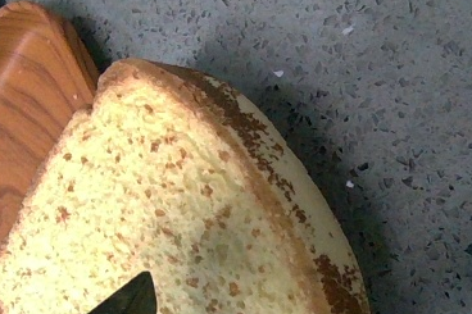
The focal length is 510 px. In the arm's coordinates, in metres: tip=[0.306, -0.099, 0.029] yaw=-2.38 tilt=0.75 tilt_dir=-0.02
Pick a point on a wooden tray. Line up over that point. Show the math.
Wooden tray: pixel (27, 77)
Where the gripper would land: (352, 284)
Error right in the image ≈ -0.158 m
Error up in the image ≈ 0.054 m
Image right, in the arm's axes = (cos(yaw), sin(yaw)) = (cos(-2.38), sin(-2.38)) = (-0.724, -0.690)
Image up, in the arm's axes = (-sin(yaw), cos(yaw)) = (0.690, -0.724)
Move = error right × image right + error up × image up = -0.158 × (-0.724, -0.690) + 0.054 × (0.690, -0.724) = (0.152, 0.070) m
Goal = tip + move = (0.306, -0.099) + (0.152, 0.070) = (0.458, -0.029) m
Distance to move = √(0.152² + 0.070²) = 0.167 m
Lined up before moving (within 0.02 m)? 0.167 ≥ 0.02, so no
